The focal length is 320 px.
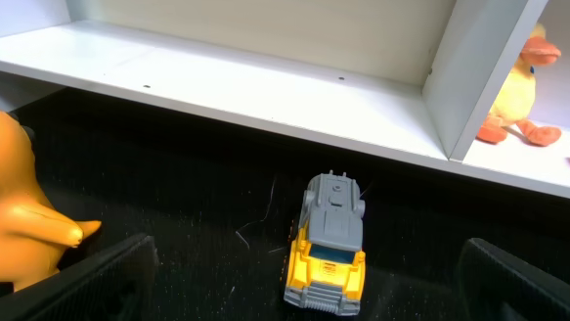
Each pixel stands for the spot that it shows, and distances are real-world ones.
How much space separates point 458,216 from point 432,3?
262mm

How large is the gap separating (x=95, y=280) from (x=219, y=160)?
331 mm

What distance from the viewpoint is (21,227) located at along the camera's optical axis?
20.2 centimetres

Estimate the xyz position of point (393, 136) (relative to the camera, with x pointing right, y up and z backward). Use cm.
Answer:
(10.6, 2.3, -30.7)

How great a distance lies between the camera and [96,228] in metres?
0.285

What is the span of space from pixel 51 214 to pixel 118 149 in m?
0.194

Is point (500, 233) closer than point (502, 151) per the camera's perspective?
No

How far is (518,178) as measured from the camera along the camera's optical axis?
278 mm

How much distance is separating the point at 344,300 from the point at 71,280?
0.189 m

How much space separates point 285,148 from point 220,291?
0.235 meters

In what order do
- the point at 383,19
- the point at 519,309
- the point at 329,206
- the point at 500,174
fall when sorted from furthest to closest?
1. the point at 383,19
2. the point at 500,174
3. the point at 329,206
4. the point at 519,309

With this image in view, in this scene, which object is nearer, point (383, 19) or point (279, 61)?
point (383, 19)

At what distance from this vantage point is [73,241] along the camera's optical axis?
0.220 meters

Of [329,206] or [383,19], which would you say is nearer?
[329,206]

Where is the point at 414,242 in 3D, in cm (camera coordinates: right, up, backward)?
(13.6, -8.6, -33.1)

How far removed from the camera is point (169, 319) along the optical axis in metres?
0.229

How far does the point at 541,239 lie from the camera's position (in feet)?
1.197

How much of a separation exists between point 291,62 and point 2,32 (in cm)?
36.5

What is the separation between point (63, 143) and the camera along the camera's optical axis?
389 mm

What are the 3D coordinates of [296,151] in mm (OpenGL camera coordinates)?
(17, 13, -445)

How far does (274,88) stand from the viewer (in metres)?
0.369

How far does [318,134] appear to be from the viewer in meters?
0.299

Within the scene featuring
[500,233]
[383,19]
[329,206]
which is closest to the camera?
[329,206]
